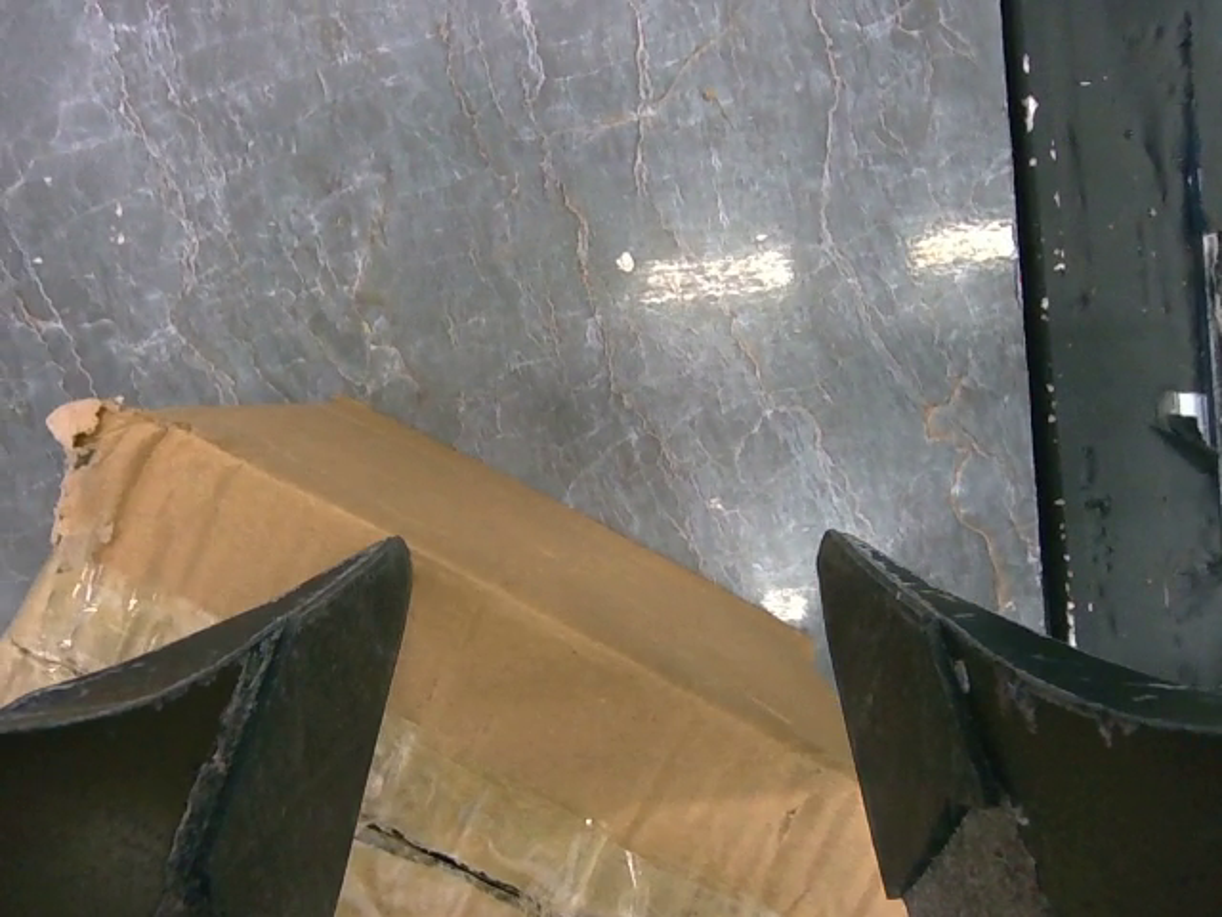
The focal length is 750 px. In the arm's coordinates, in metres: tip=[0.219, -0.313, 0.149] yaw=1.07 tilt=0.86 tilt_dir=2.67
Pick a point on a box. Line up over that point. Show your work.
Box: pixel (608, 740)
Going straight down, the gripper lands at: (633, 502)
Gap right in the image ≈ -0.002 m
Gap up in the image ≈ -0.039 m
Image right, in the arm's axes = (cos(yaw), sin(yaw)) = (cos(1.07), sin(1.07)) = (0.480, 0.877)
Image up, in the arm's axes = (-sin(yaw), cos(yaw)) = (-0.877, 0.480)
Move = gap right · image right + gap up · image up = -0.002 · (0.480, 0.877) + (-0.039) · (-0.877, 0.480) = (0.033, -0.020) m
New position = tip + move = (0.219, -0.313) + (0.033, -0.020) = (0.252, -0.333) m
Distance to move = √(0.033² + (-0.020)²) = 0.039 m
Lined up already (within 0.02 m)? 0.039 ≥ 0.02, so no
